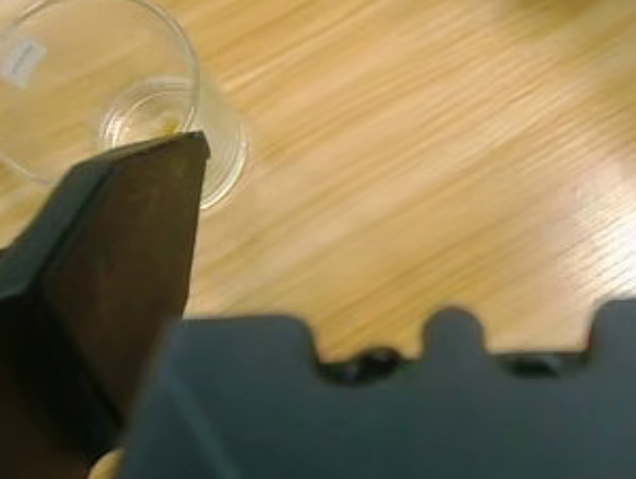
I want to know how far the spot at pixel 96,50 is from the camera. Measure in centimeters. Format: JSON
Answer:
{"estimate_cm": 29.8}
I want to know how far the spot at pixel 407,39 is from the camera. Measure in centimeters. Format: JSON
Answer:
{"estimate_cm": 30.0}
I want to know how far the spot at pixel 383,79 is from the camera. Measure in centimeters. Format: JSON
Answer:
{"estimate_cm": 30.0}
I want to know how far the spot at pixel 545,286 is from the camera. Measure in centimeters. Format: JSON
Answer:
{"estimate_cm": 28.1}
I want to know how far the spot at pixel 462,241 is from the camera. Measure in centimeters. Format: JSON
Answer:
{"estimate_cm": 28.8}
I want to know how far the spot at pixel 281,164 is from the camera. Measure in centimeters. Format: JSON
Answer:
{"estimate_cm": 30.2}
